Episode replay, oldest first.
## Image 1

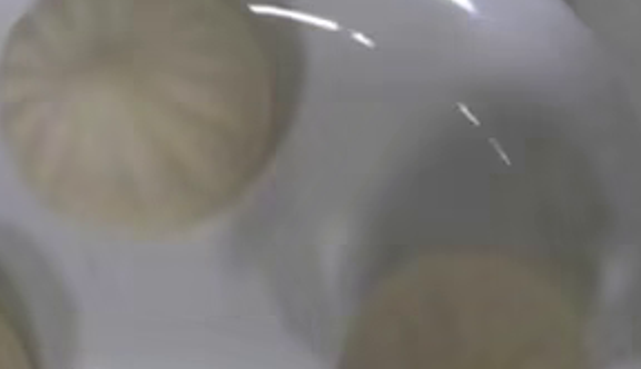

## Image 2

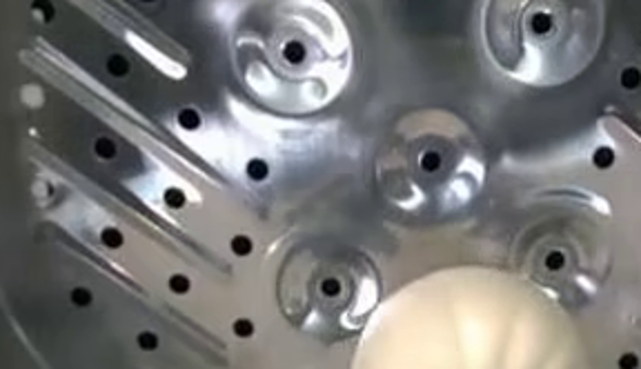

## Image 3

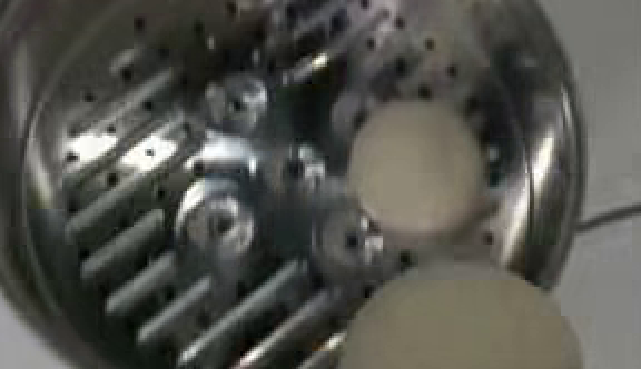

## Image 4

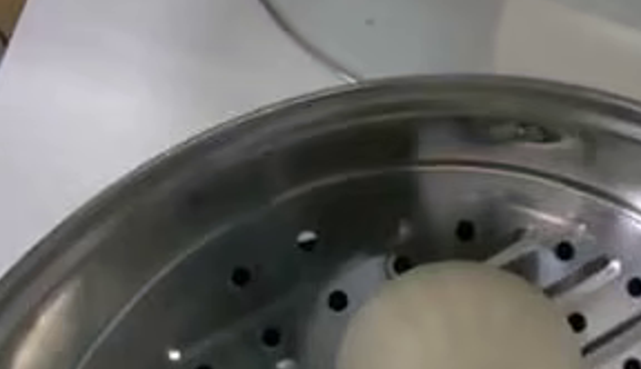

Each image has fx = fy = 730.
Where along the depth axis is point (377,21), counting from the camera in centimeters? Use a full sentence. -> Relative to the camera, point (377,21) sits at a depth of 42.1 cm.
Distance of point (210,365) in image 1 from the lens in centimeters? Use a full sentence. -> The estimated depth of point (210,365) in image 1 from the camera is 24.8 cm.
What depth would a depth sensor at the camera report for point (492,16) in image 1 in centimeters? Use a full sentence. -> In camera coordinates, point (492,16) in image 1 has a depth of 22.8 cm.
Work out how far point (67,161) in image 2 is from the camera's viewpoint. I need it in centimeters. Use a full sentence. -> The photo places point (67,161) in image 2 at a depth of 23.2 cm.
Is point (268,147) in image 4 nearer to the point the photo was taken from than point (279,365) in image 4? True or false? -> True
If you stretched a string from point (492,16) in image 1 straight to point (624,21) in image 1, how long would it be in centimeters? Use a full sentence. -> The 3D distance between point (492,16) in image 1 and point (624,21) in image 1 comes to 5.5 cm.
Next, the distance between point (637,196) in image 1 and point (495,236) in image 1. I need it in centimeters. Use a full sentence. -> The Euclidean distance from point (637,196) in image 1 to point (495,236) in image 1 measures 4.8 cm.
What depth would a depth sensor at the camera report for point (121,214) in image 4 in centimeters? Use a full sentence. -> In camera coordinates, point (121,214) in image 4 has a depth of 18.4 cm.
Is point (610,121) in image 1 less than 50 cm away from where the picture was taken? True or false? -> True
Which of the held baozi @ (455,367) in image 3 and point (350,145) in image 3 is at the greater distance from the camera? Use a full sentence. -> Between the held baozi @ (455,367) in image 3 and point (350,145) in image 3, the one lying at greater depth is point (350,145) in image 3.
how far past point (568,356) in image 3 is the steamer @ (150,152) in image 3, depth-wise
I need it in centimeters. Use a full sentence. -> The difference in camera distance, the steamer @ (150,152) in image 3 minus point (568,356) in image 3, is 20.4 cm.
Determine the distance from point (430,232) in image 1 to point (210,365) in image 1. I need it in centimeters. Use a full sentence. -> The real-world distance between point (430,232) in image 1 and point (210,365) in image 1 is approximately 8.6 cm.
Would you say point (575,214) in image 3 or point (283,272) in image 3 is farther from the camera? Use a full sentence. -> Of point (575,214) in image 3 and point (283,272) in image 3, the one with the larger depth is point (283,272) in image 3.
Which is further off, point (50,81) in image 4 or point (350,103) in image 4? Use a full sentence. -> Of point (50,81) in image 4 and point (350,103) in image 4, the camera is farther from point (50,81) in image 4.
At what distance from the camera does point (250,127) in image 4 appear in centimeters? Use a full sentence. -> In camera coordinates, point (250,127) in image 4 has a depth of 18.4 cm.
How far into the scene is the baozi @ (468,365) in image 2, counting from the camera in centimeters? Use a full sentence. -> The baozi @ (468,365) in image 2 appears at a camera distance of 22.5 cm.
